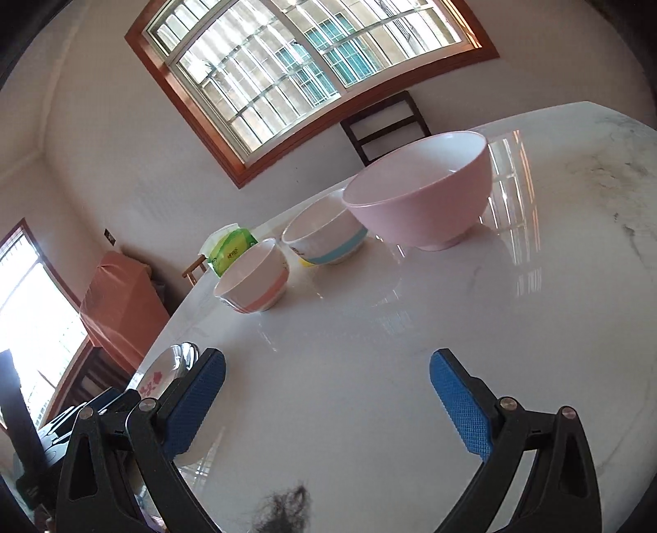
Question: Nearer to camera: point (151, 118), or point (474, 286)?
Answer: point (474, 286)

Question: Nearer to camera: point (299, 470), or point (497, 456)?
Answer: point (497, 456)

Question: Nearer to camera: point (180, 162), or point (407, 168)?
Answer: point (407, 168)

Question: Estimate the distance between the camera and point (399, 370). (in centimetres) Round it.
Answer: about 16 centimeters

Question: How far from point (399, 370) is point (474, 286)? (in centimetres) Round it.
Answer: about 8 centimeters

